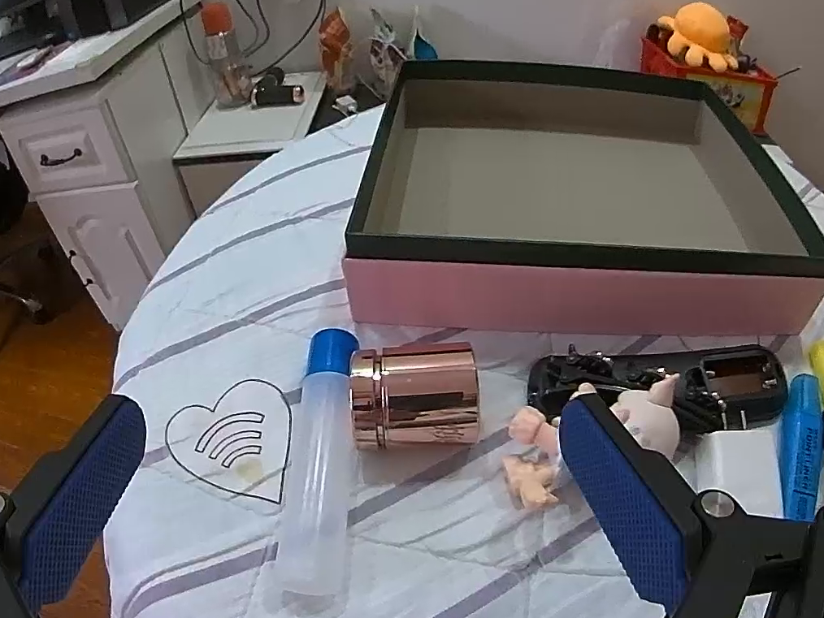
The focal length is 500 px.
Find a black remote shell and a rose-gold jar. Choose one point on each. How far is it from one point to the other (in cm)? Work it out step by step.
Black remote shell: at (713, 365), depth ≈ 20.1 cm
Rose-gold jar: at (415, 397), depth ≈ 19.3 cm
Offset in the image plane ≈ 15.9 cm
Depth offset = 20.1 - 19.3 = 0.8 cm
Distance = √(offset in the image plane² + depth offset²) = √(15.9² + 0.8²) = 15.9 cm
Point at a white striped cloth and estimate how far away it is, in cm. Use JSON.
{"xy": [361, 613], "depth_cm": 15.5}
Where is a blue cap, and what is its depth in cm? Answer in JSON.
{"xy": [331, 352], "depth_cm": 23.4}
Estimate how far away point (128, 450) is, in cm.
9.5
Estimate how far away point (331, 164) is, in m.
0.394
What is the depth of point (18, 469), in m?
0.957
